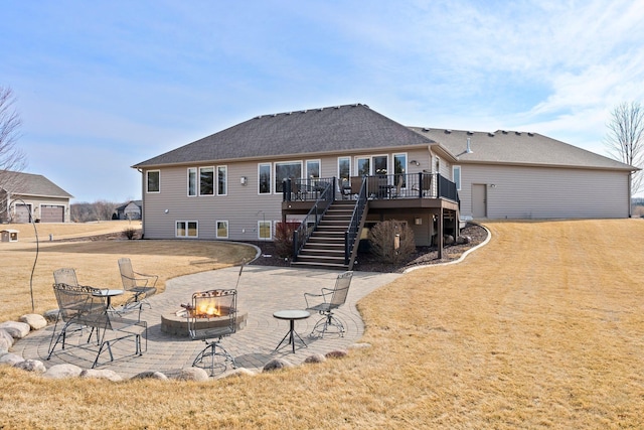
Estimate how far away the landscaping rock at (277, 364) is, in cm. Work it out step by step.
Edges: (262, 370), (293, 365)
Physical span ~ 34.9 cm
Span in the image = sqrt((293 - 262)**2 + (370 - 365)**2) = 31 px
Focal length ~ 390 px
Distance from the camera = focal length * physical span / span in the image = 390 * 34.9 / 31 = 439.1 cm
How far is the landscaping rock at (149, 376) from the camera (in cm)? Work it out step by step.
Edges: (132, 377), (168, 378)
Physical span ~ 37.9 cm
Span in the image = sqrt((168 - 132)**2 + (378 - 377)**2) = 36 px
Distance from the camera = focal length * physical span / span in the image = 390 * 37.9 / 36 = 410.6 cm
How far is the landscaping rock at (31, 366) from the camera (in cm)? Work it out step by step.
Edges: (13, 364), (46, 370)
Physical span ~ 36.9 cm
Span in the image = sqrt((46 - 13)**2 + (370 - 364)**2) = 34 px
Distance from the camera = focal length * physical span / span in the image = 390 * 36.9 / 34 = 423.3 cm
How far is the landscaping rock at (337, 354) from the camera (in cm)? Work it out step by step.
Edges: (324, 355), (347, 354)
Physical span ~ 27.6 cm
Span in the image = sqrt((347 - 324)**2 + (355 - 354)**2) = 23 px
Distance from the camera = focal length * physical span / span in the image = 390 * 27.6 / 23 = 468.0 cm
